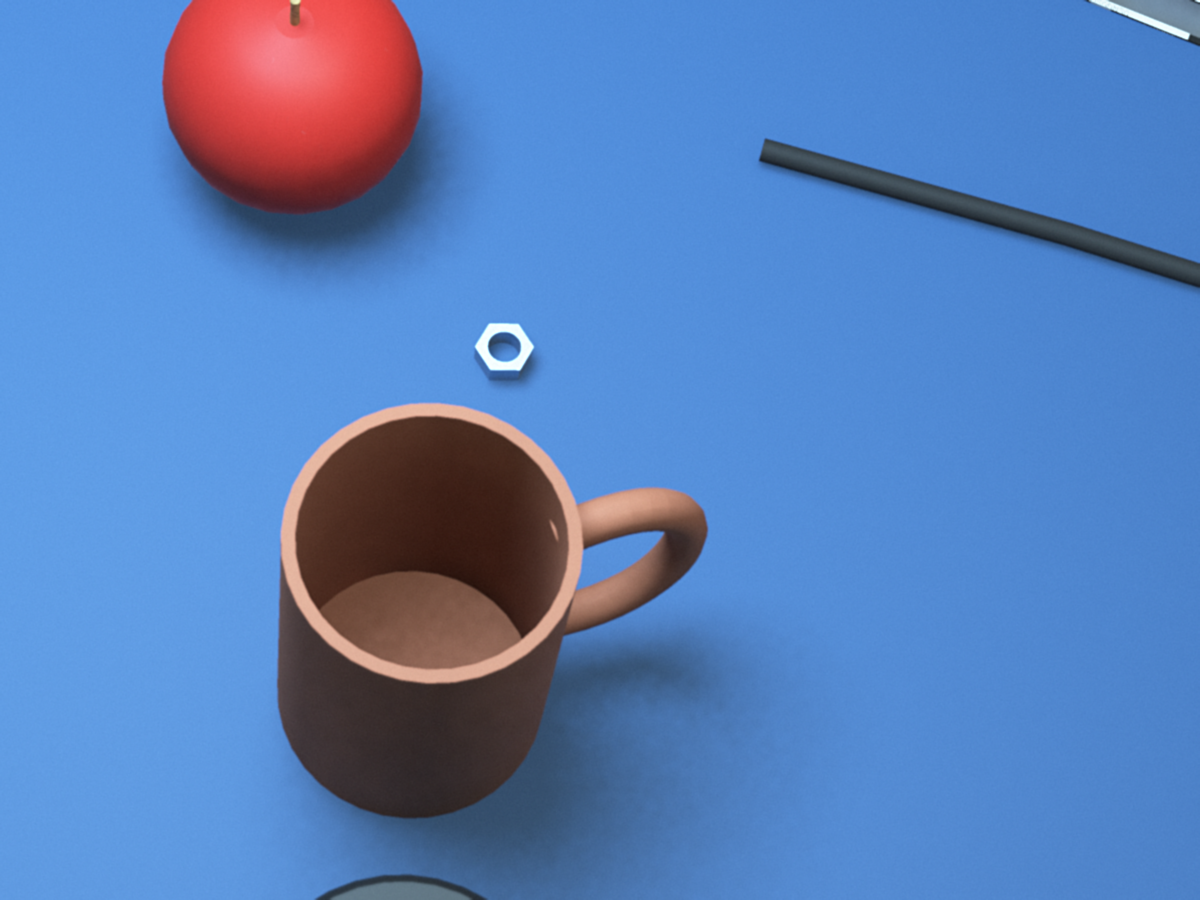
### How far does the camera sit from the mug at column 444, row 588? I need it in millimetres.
764mm

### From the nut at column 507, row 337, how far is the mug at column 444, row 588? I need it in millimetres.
71mm

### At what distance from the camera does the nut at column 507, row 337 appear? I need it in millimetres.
794mm

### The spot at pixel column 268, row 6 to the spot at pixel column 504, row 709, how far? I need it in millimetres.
191mm

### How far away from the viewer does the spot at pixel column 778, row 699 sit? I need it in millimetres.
765mm

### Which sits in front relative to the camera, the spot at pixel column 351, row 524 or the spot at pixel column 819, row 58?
The spot at pixel column 351, row 524

